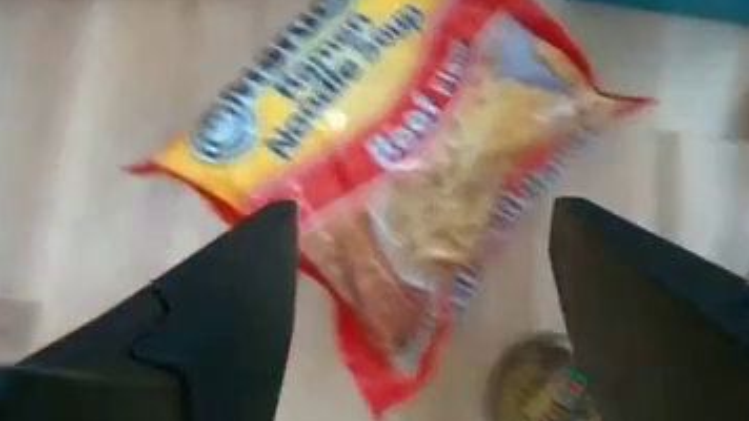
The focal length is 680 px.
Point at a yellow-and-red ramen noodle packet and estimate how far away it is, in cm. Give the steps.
Pixel: (411, 137)
Edge pixels: (285, 31), (499, 245)
Span in pixels = sqrt((499 - 285)^2 + (245 - 31)^2) = 303 px
True span: about 10.2 cm
Depth = focal length * true span / span in pixels = 680 * 10.2 / 303 = 22.9 cm
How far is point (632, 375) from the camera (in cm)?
8.2
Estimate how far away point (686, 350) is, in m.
0.070
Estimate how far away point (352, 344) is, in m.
0.208
